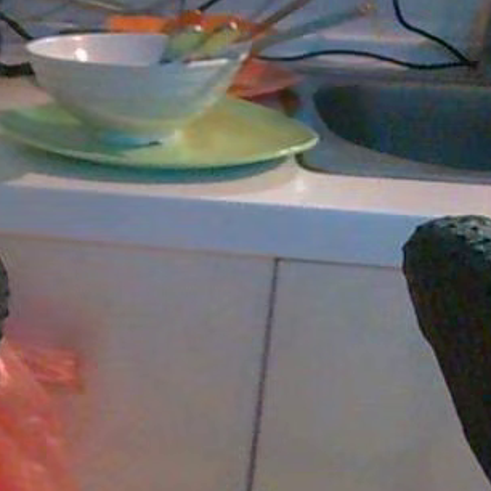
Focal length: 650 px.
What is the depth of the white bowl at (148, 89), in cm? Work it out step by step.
Real span ≈ 12.7 cm
Endpoints: (45, 89), (225, 89)
Span in the image = 225 − 45 = 180 px
Depth = focal length × real span ÷ span in the image = 650 × 12.7 ÷ 180 = 45.9 cm
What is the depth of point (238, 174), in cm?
44.0
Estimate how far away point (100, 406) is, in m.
0.487
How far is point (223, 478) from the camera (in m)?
0.501
